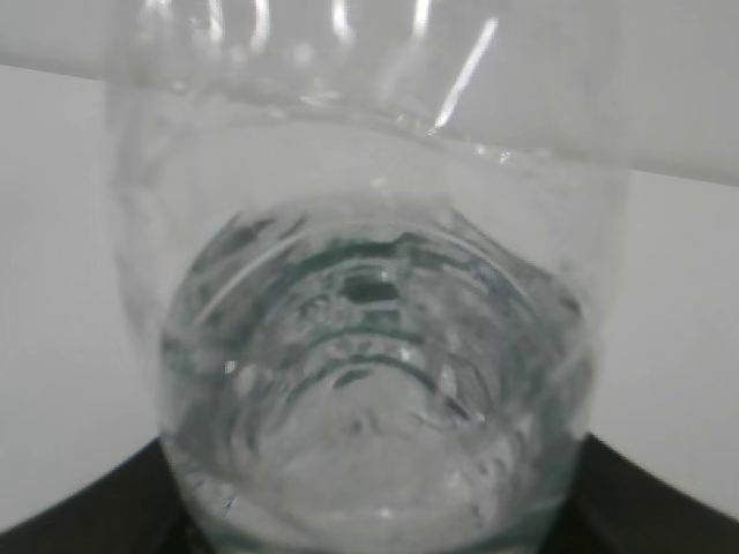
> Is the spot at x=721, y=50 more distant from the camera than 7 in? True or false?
true
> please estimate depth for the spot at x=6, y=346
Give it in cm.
24.2 cm
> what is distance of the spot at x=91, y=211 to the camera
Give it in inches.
12.9 in
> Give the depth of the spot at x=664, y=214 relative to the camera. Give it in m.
0.357 m
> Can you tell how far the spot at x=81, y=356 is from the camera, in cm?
24.0 cm
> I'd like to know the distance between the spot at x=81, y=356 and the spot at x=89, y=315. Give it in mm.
26 mm
